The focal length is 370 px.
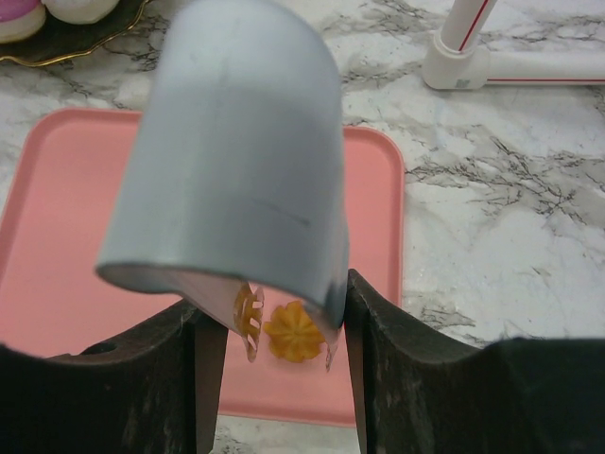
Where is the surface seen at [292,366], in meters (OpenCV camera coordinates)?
(-0.009, 0.097, 0.263)

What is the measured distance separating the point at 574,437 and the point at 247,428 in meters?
0.26

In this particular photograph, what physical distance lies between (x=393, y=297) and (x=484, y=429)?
0.24 metres

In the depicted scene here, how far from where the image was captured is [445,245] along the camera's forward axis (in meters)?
0.28

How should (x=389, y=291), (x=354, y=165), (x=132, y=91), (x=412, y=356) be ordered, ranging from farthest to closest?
(x=132, y=91) → (x=354, y=165) → (x=389, y=291) → (x=412, y=356)

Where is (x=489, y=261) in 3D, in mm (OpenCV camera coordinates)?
(140, 24, 282)

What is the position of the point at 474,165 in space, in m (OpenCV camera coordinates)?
(0.138, -0.052, 0.303)

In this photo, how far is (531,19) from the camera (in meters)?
0.34

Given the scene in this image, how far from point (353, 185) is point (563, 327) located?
0.615 feet

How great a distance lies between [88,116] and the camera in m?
0.31

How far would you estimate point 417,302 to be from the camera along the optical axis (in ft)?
0.90

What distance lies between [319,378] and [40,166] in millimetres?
284

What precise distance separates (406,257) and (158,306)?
19.1 centimetres

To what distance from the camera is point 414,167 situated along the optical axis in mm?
303

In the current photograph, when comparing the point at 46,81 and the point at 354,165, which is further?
the point at 46,81

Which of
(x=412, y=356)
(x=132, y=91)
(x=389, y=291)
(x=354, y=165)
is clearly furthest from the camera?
(x=132, y=91)

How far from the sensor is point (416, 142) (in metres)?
0.31

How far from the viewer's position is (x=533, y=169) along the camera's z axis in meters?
0.30

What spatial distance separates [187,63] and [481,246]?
0.881 feet

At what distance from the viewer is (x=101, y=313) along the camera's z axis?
0.27 meters

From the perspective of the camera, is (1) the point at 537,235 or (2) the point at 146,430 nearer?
(2) the point at 146,430

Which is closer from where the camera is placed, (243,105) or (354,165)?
(243,105)

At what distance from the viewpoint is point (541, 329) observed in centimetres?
26.8
